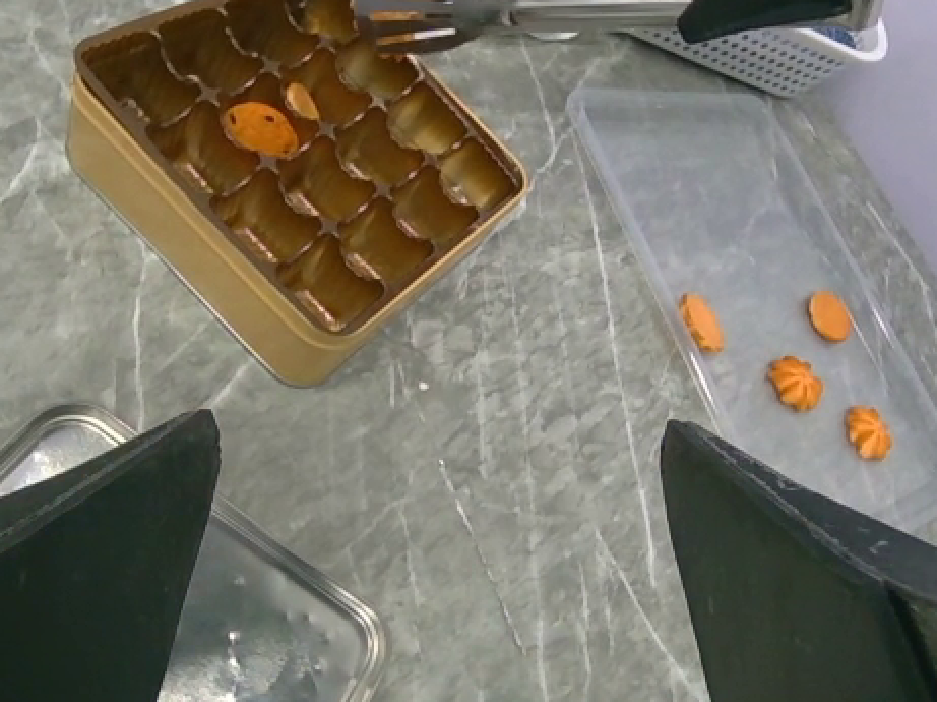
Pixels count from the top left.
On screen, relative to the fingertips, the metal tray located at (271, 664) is lower.
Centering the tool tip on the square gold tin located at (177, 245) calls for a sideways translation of 0.135 m left.
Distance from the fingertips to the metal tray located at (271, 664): 0.241 m.
